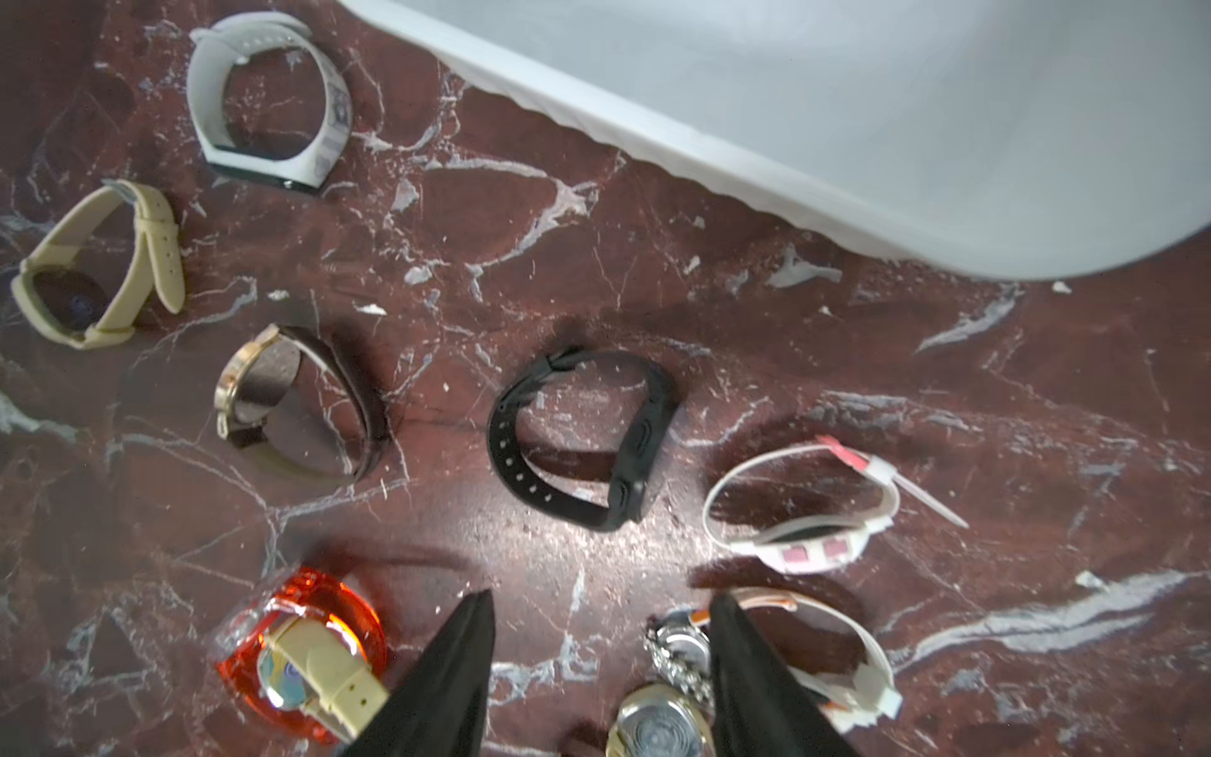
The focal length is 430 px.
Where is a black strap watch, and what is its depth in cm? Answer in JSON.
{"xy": [258, 374], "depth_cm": 17.7}
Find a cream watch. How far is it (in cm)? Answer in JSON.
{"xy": [153, 266], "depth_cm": 19.6}
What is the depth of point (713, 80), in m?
0.15
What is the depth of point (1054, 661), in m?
0.16
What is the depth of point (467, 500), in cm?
19.7
